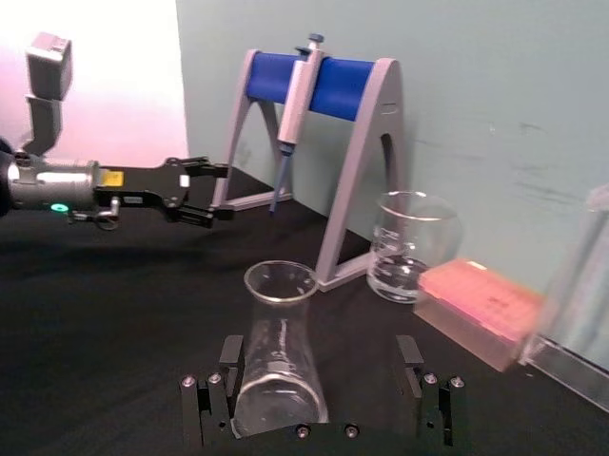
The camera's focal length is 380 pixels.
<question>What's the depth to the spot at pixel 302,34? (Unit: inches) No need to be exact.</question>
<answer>25 inches</answer>
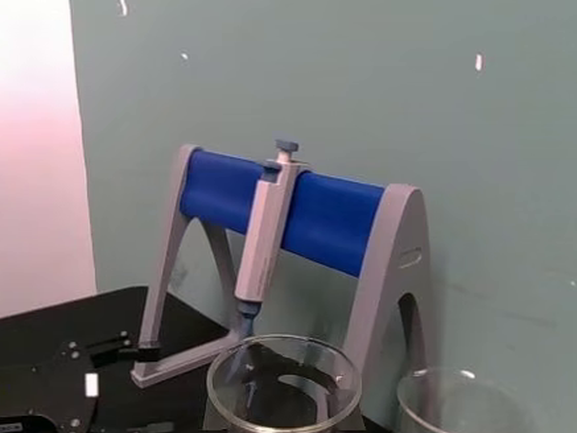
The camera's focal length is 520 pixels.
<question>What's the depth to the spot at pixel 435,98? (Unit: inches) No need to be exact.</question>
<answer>17 inches</answer>
